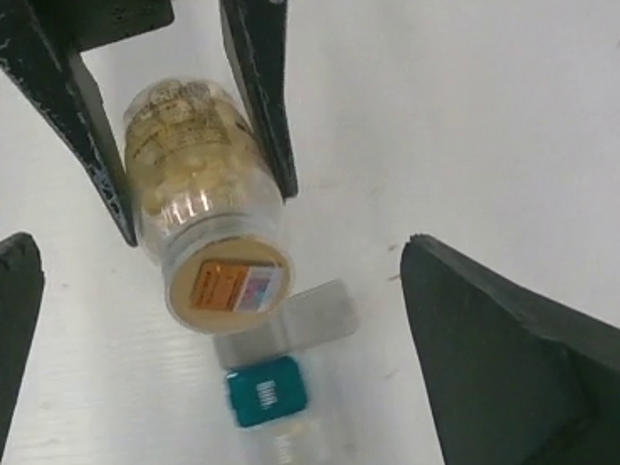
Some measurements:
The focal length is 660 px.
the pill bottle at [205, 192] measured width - 4.7 cm.
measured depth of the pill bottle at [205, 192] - 19.9 cm.
